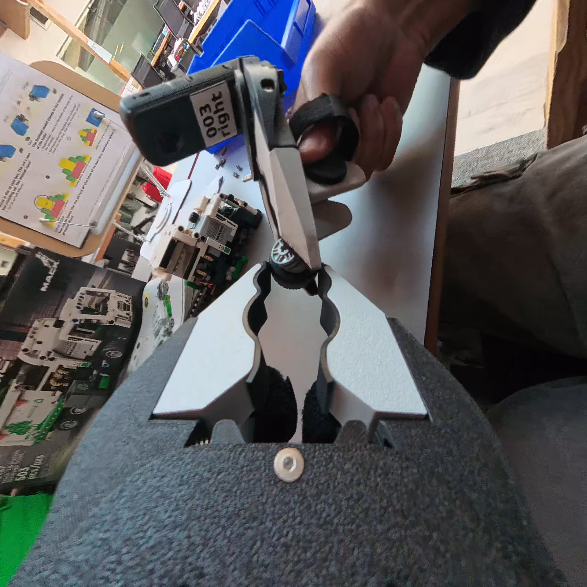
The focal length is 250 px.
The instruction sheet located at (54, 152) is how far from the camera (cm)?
47.6 cm

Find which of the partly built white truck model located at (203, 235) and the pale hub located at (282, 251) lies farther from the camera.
The partly built white truck model

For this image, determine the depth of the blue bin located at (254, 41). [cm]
33.7 cm

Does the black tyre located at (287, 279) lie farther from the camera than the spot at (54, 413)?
No

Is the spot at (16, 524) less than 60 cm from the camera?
Yes

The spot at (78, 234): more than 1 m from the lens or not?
No

